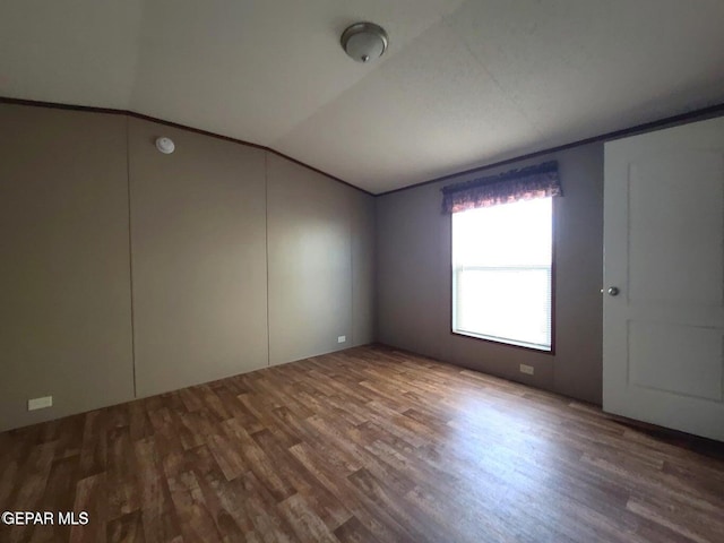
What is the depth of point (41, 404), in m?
2.25
